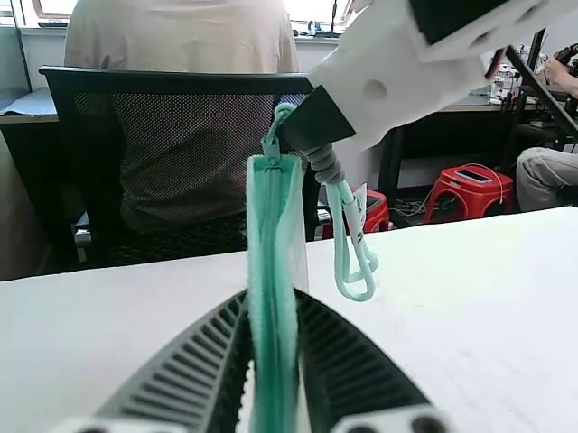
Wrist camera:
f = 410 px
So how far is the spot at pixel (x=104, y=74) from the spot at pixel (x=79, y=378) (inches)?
About 19.2 inches
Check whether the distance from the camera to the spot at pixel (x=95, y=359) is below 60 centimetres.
Yes
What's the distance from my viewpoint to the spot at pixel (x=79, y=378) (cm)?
About 35.2 centimetres
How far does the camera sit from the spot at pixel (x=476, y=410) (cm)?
About 33.9 centimetres
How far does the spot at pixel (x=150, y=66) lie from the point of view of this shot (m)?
About 0.727 metres
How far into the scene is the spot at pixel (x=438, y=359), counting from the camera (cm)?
About 38.4 centimetres
